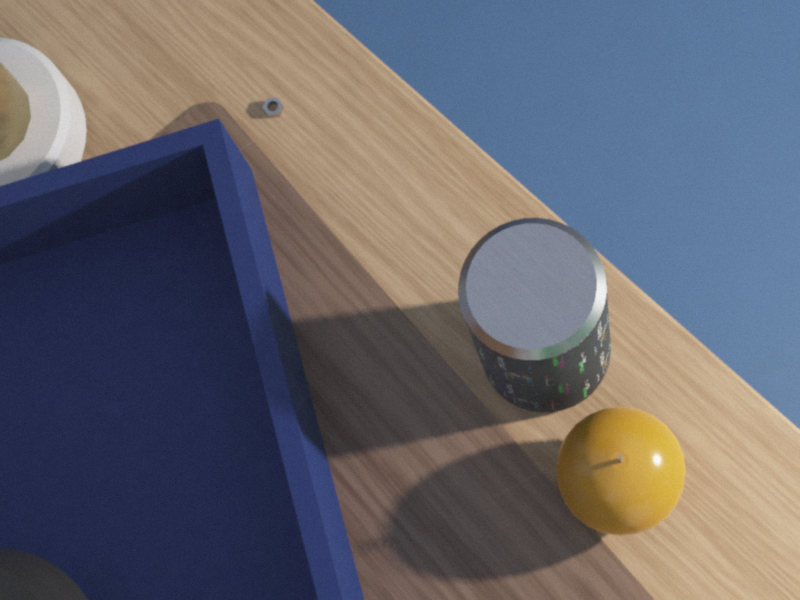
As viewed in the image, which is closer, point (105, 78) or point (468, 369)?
point (468, 369)

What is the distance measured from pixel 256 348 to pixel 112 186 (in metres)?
0.123

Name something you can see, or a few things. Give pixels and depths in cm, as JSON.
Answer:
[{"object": "nut", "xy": [269, 104], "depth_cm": 91.8}]

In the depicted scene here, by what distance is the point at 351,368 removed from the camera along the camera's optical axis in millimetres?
872

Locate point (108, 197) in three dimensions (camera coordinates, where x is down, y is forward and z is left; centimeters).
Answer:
(-5.3, 86.5, 14.9)

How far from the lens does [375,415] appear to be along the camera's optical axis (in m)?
0.863

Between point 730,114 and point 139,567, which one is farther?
point 730,114

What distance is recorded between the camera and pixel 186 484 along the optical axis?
2.834ft

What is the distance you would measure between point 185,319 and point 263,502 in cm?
10.7

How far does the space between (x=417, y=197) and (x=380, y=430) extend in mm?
127

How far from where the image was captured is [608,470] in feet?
2.570

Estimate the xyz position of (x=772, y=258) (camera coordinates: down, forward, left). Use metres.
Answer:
(-0.037, 1.509, -0.333)

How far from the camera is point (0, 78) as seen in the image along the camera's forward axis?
33.78 inches

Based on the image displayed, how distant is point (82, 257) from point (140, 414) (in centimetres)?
9.4

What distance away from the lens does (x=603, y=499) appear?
78.4cm

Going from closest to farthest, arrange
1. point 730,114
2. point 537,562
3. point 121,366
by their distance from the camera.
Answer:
point 537,562 < point 121,366 < point 730,114

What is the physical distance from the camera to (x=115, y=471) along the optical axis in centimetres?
87.1

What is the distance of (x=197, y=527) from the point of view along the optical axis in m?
0.857
